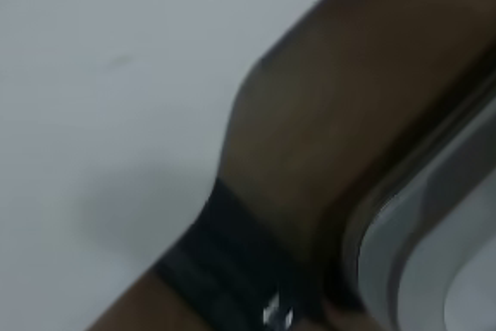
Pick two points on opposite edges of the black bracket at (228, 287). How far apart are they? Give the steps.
Actual size ≈ 11.9 cm
Opposite edges: (199, 316), (277, 240)
Size in the image = √((277 − 199)² + (316 − 240)²) = 109 px
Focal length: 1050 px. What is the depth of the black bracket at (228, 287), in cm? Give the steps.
Distance = focal length × actual size ÷ size in the image = 1050 × 11.9 ÷ 109 = 114.6 cm
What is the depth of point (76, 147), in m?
0.381
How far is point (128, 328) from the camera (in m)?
1.194
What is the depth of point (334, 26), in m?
1.175
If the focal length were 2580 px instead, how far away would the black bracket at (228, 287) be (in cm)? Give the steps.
Distance = focal length × actual size ÷ size in the image = 2580 × 11.9 ÷ 109 = 281.7 cm
